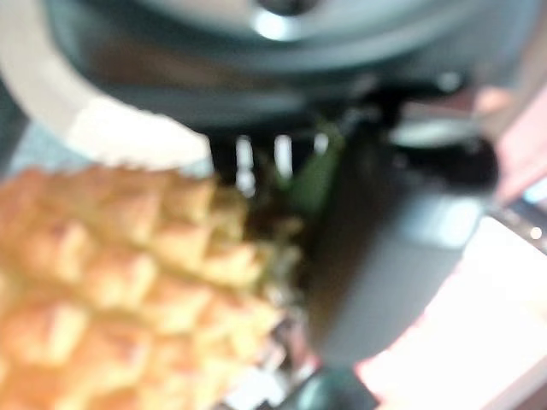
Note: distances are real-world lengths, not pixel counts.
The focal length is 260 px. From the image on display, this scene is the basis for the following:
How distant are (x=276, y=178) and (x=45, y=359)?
0.270 feet

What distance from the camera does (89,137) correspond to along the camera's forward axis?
230mm

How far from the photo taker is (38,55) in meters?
0.168

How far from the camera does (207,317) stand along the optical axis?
7.4 cm

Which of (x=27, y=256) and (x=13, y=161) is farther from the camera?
(x=13, y=161)

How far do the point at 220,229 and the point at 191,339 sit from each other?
0.035 m

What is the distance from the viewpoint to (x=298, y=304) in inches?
3.48

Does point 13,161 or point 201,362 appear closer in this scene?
point 201,362

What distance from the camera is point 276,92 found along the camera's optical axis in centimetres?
6.7

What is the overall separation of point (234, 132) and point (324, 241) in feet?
0.137

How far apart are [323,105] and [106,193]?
0.266 feet

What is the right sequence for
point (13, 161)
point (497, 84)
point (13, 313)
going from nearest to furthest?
point (497, 84), point (13, 313), point (13, 161)

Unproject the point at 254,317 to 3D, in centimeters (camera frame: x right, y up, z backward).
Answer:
(-1.0, -3.4, -8.5)

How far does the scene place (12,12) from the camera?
0.142 m

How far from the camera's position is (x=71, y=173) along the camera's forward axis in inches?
3.91

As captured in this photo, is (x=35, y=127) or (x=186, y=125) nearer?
(x=186, y=125)

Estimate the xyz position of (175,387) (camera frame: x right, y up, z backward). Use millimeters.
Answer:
(-28, -44, -67)

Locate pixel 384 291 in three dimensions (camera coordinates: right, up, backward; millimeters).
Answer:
(30, -23, -78)

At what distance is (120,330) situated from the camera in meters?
0.062

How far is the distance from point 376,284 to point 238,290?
0.043m

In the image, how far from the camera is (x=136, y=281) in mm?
66

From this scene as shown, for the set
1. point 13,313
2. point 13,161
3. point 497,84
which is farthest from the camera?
point 13,161

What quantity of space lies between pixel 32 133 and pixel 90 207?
17.9cm
